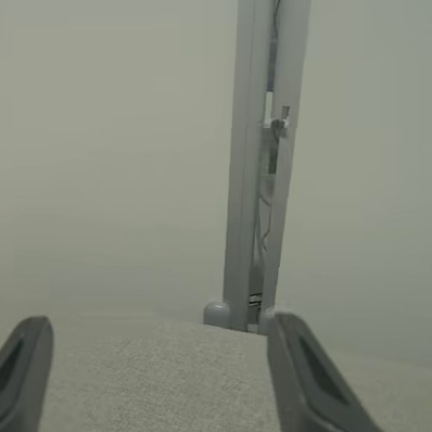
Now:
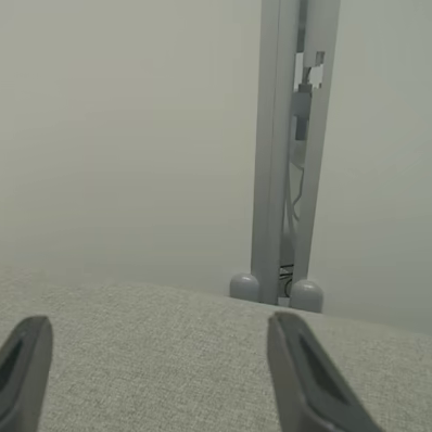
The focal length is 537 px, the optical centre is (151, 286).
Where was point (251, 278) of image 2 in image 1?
[223, 306]
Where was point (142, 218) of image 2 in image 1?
[124, 248]
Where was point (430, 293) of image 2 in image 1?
[384, 322]
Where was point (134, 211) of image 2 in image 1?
[116, 241]
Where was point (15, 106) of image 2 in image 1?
[7, 141]
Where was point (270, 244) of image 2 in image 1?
[241, 275]
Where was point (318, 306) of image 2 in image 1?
hidden
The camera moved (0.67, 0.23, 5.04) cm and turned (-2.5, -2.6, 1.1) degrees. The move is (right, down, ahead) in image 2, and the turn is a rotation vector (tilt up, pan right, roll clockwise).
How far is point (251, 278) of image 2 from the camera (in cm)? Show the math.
Match in image 1: (223, 306)
Lens distortion: small
With the camera's turn undone = (223, 306) rotated by (2.5, 2.6, -1.1) degrees = (248, 281)
Disparity in x = 248 - 251 = -3 px, too small to triangulate
Depth ≈ 68.4 cm
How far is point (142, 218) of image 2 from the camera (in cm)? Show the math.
Match in image 1: (124, 248)
Lens distortion: small
With the camera's turn undone = (124, 248) rotated by (2.5, 2.6, -1.1) degrees = (147, 225)
Disparity in y = 225 - 218 = 7 px, too small to triangulate
Depth ≈ 71.3 cm
